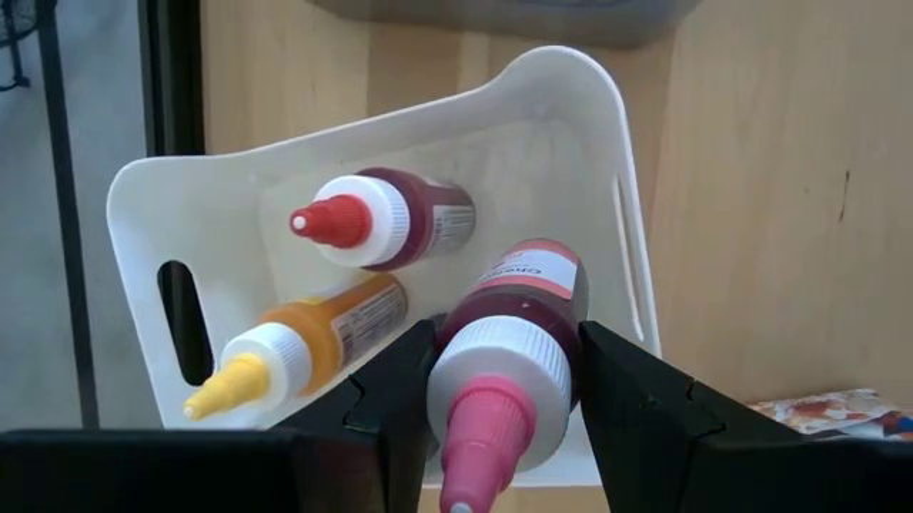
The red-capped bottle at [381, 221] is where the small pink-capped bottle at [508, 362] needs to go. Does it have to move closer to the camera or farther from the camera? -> Farther
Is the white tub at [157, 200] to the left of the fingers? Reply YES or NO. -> YES
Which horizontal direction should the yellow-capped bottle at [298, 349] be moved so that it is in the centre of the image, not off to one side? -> Right
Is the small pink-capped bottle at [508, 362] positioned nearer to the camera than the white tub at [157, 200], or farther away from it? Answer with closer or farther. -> Closer
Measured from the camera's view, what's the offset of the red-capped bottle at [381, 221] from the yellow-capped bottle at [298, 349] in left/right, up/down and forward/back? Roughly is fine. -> Right by 3 cm, up by 4 cm, back by 2 cm
